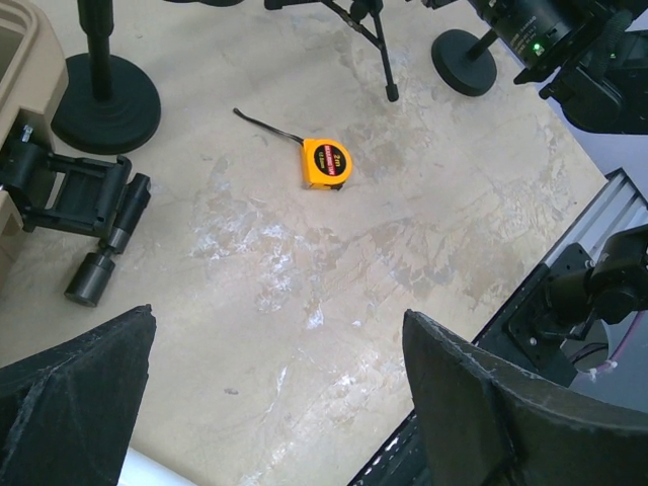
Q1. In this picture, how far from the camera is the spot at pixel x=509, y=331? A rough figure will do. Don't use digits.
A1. Fifty-three centimetres.

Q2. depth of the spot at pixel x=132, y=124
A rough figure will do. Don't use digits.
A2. Forty-two centimetres.

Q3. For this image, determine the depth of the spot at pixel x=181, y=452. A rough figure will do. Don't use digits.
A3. Thirty-six centimetres.

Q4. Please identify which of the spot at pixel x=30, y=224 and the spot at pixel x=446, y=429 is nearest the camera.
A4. The spot at pixel x=446, y=429.

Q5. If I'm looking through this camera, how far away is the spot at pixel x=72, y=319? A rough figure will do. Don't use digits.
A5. Thirty-six centimetres.

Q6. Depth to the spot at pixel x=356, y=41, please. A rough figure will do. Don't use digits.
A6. Sixty centimetres.

